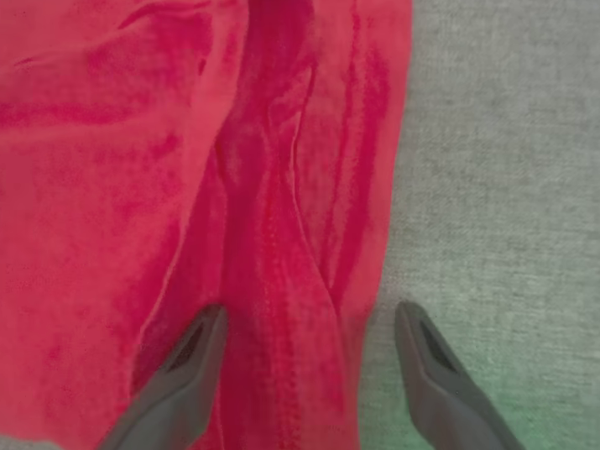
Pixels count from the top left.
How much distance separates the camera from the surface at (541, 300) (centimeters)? about 10.0 centimeters
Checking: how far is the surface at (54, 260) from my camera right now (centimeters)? about 11.3 centimeters
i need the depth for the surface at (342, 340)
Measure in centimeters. about 9.9 centimeters
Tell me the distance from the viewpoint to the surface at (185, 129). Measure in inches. about 4.4 inches
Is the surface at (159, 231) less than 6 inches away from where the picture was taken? yes
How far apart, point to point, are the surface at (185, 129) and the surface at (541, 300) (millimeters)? about 102 millimeters
